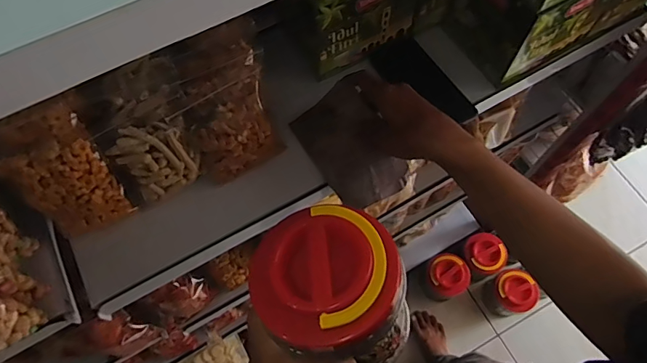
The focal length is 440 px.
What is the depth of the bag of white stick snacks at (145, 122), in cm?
53.1
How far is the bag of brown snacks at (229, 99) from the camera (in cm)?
56.0
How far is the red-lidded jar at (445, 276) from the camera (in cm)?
160.6
